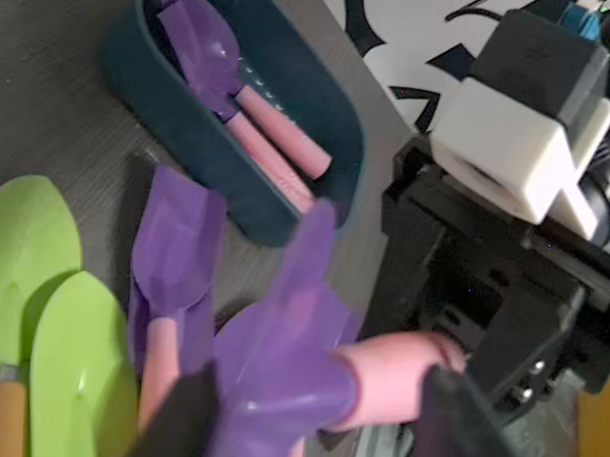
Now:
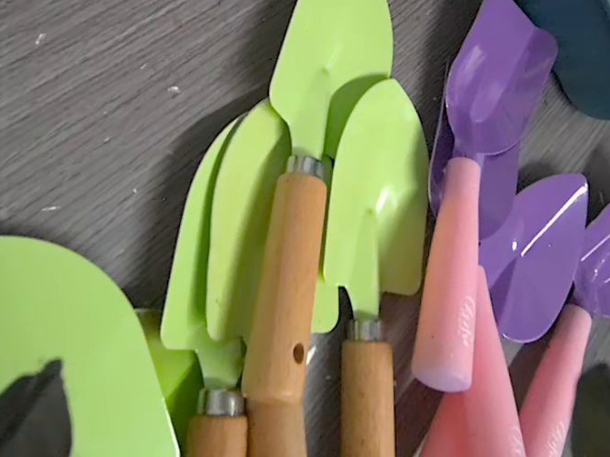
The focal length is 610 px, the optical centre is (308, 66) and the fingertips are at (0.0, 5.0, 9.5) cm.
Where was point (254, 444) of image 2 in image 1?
out of view
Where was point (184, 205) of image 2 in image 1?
out of view
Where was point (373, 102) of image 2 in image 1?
[64, 297]
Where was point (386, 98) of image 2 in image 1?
[78, 290]
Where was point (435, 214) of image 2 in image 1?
[142, 377]
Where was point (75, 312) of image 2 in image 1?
out of view
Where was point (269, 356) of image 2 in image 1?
out of view
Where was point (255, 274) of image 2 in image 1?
out of view
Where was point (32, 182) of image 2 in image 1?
out of view
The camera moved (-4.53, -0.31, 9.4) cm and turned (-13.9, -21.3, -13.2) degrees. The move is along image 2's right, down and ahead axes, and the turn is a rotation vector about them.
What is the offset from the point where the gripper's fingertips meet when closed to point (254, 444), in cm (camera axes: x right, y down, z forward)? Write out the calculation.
Match in image 1: out of view, so can't triangulate
Depth by eye ~ 21.9 cm
Right of the camera ~ -2.0 cm
Down from the camera ~ 12.8 cm
Offset = (right, down, depth) - fingertips = (-2.0, 12.8, 21.9) - (0.0, 5.0, 9.5) = (-2.0, 7.8, 12.4) cm
Would the fingertips close on that exact spot? no
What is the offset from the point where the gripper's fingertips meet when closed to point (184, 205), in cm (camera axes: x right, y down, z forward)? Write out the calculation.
Match in image 1: out of view, so can't triangulate
Depth by eye ~ 23.9 cm
Right of the camera ~ -4.9 cm
Down from the camera ~ 5.1 cm
Offset = (right, down, depth) - fingertips = (-4.9, 5.1, 23.9) - (0.0, 5.0, 9.5) = (-4.9, 0.1, 14.4) cm
Would the fingertips close on that exact spot? no
